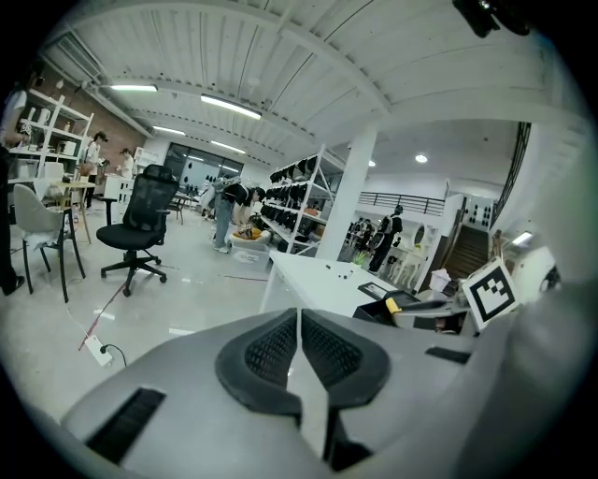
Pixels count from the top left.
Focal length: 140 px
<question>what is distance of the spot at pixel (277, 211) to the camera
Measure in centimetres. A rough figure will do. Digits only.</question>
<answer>259</answer>
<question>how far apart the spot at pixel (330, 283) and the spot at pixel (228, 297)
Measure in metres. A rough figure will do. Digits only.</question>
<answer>1.26</answer>
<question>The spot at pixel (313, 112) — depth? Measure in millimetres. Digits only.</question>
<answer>2177</answer>
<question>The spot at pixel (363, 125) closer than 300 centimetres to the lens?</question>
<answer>yep</answer>
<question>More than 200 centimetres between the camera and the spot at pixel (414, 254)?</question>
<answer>yep</answer>
